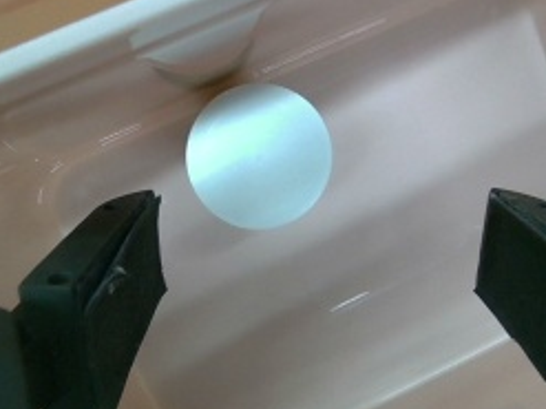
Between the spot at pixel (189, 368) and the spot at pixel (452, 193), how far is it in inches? 5.1
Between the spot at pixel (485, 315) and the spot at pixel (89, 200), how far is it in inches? 6.7
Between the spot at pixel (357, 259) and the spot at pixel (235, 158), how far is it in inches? 3.6
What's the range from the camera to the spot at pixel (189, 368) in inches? 7.7
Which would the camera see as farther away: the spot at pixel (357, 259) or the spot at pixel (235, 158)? spot at pixel (357, 259)
